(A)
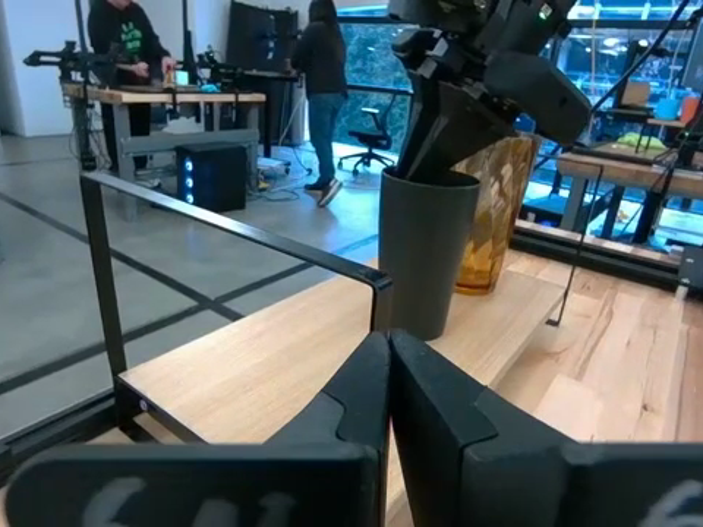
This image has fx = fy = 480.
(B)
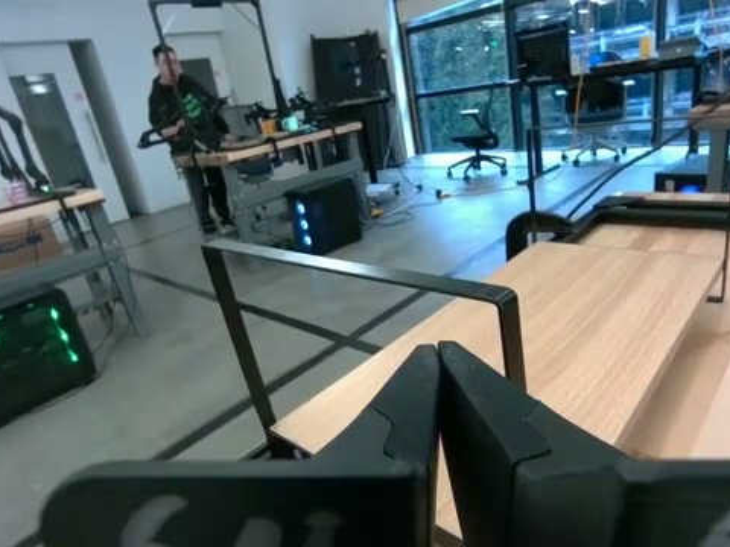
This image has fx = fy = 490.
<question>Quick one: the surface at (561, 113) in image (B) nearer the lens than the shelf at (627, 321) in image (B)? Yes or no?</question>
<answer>No.</answer>
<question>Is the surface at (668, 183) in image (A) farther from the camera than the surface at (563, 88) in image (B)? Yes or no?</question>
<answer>No.</answer>
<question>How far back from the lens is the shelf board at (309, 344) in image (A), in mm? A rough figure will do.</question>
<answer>363</answer>
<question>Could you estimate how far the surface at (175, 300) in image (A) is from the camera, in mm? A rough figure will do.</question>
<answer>2286</answer>
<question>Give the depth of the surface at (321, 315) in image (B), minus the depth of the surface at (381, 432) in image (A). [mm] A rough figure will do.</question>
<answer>2625</answer>
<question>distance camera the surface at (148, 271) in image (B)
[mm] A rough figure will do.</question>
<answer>4060</answer>
